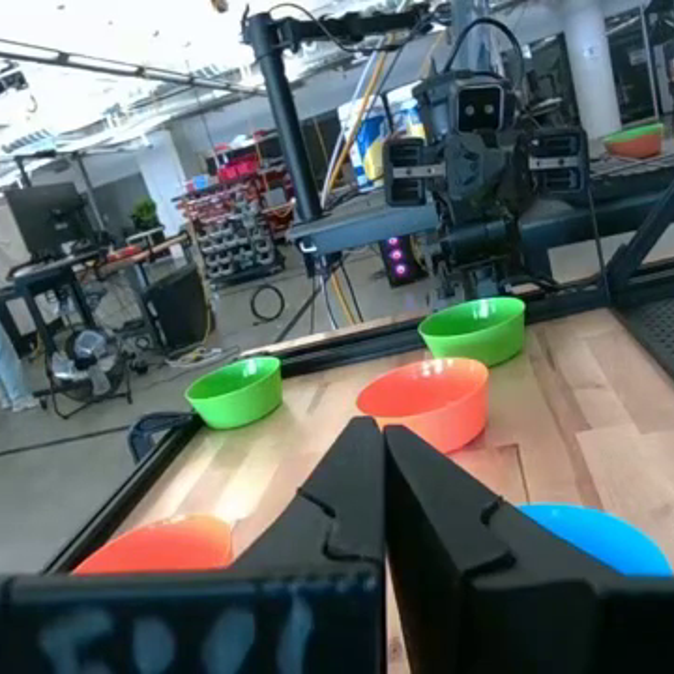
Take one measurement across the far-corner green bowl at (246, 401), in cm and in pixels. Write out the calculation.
True size ≈ 7.7 cm
Edges: (195, 408), (279, 380)
Size in pixels = √((279 − 195)² + (408 − 380)²) = 89 px
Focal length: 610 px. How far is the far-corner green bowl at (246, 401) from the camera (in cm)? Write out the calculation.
Distance = focal length × true size / size in pixels = 610 × 7.7 / 89 = 52.8 cm
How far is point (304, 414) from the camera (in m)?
0.504
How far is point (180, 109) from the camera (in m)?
4.209
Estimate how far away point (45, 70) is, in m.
4.090
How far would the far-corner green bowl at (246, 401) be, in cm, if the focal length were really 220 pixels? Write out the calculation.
Distance = focal length × true size / size in pixels = 220 × 7.7 / 89 = 19.0 cm
